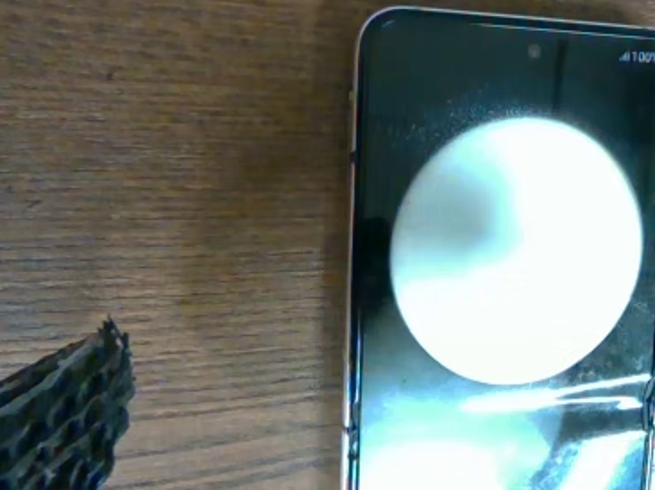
Give me the in-plane correction for aiming the gripper at the phone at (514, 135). I need it in centimetres. Format: JSON Count right and up as positive. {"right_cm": 2.2, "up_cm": 2.7}
What's the approach-axis offset to the phone from the fingertips, in centimetres? Format: JSON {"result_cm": 3.8}
